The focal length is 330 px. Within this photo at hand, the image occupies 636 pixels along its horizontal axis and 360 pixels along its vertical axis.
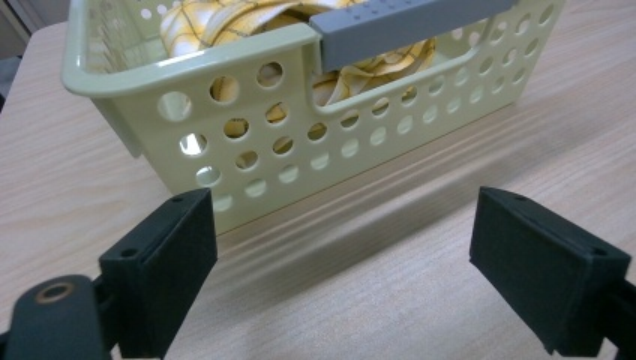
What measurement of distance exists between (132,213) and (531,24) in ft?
0.685

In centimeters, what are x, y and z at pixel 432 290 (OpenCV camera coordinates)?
(4.2, 4.1, 12.0)

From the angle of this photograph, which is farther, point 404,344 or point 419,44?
point 419,44

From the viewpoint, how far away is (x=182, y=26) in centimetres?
22.6

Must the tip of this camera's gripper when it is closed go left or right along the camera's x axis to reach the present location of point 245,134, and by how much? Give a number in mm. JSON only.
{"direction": "left", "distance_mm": 35}

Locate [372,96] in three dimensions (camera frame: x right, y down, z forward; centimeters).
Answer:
(2.1, -3.2, 12.6)

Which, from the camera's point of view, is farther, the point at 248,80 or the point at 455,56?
the point at 455,56

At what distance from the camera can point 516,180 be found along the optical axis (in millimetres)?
151

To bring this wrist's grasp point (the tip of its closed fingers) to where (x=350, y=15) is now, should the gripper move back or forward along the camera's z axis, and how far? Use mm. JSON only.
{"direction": "back", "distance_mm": 21}

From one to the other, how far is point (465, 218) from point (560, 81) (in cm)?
13.3

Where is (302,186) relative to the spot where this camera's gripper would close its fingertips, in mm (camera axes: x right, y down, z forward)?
(-17, -5, 34)

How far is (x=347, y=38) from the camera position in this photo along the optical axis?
0.092 meters

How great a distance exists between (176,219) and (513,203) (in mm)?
82

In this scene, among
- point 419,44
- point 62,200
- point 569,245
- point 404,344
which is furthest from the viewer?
point 419,44

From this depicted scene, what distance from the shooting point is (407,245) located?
134mm

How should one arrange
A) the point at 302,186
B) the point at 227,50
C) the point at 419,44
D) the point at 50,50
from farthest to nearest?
1. the point at 50,50
2. the point at 419,44
3. the point at 302,186
4. the point at 227,50

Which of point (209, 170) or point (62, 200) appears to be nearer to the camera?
point (209, 170)

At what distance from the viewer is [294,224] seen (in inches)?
5.75

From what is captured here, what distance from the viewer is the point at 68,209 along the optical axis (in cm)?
16.7

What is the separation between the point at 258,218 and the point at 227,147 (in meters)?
0.047

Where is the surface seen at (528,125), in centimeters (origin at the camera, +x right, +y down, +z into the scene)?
(11.5, -3.0, 17.7)

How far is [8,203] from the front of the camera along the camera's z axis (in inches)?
6.86

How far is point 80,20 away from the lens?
0.380 ft

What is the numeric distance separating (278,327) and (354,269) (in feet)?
0.118

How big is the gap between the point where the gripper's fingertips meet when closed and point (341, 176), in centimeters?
4.3

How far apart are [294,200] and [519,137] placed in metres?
0.124

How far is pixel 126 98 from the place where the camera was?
3.29 inches
